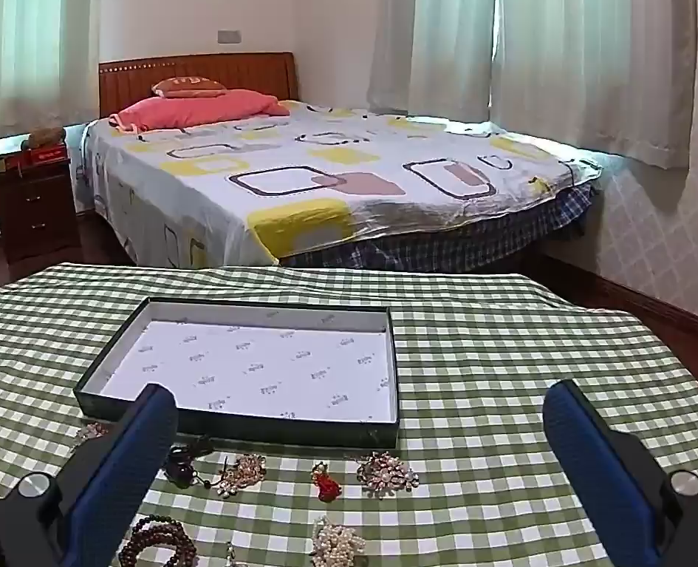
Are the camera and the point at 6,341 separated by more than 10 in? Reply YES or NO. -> YES
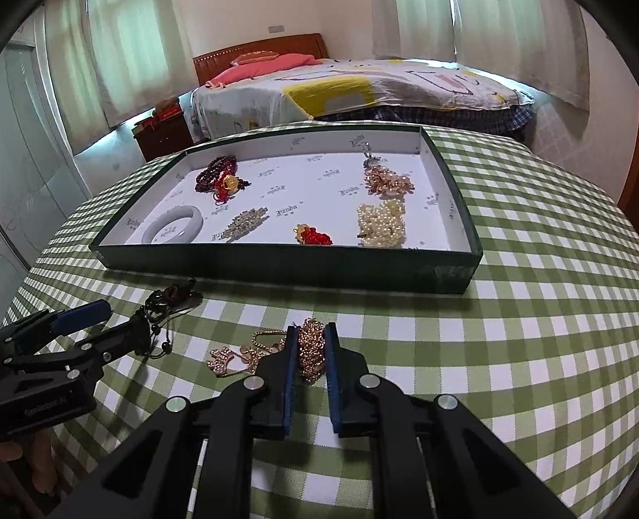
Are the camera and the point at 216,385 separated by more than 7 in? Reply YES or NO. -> NO
